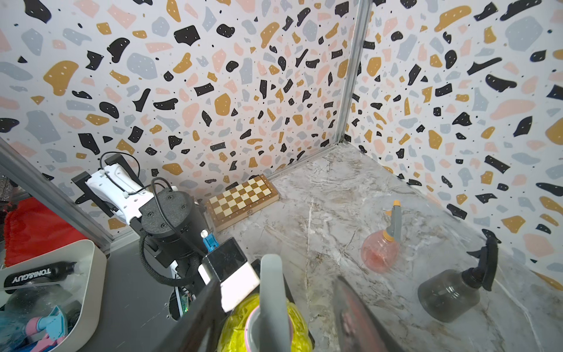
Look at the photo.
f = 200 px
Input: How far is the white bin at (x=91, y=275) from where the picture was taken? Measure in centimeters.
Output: 50.6 centimetres
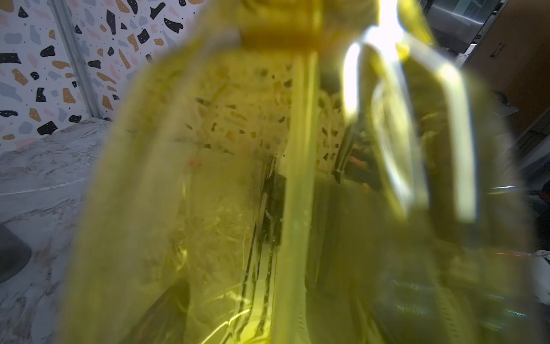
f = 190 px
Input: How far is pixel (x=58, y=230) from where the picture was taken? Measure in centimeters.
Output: 39.6 centimetres
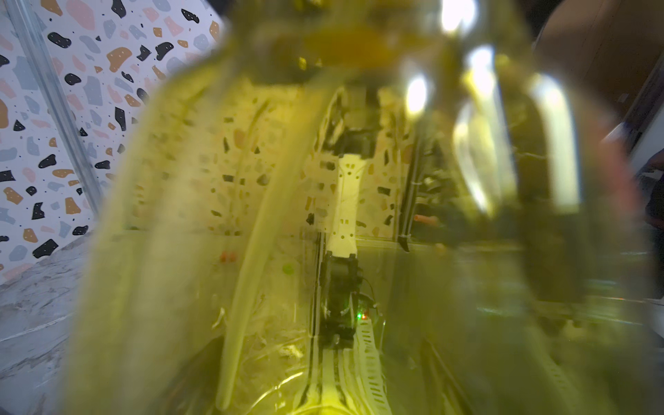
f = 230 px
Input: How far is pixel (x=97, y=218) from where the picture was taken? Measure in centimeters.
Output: 75.9 centimetres
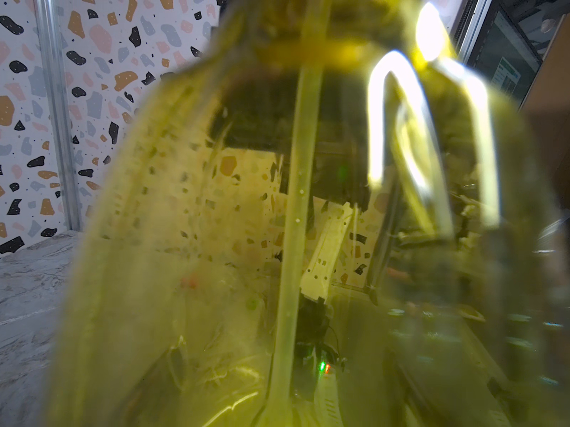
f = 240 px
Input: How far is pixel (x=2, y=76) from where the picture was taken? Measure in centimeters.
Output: 57.0 centimetres
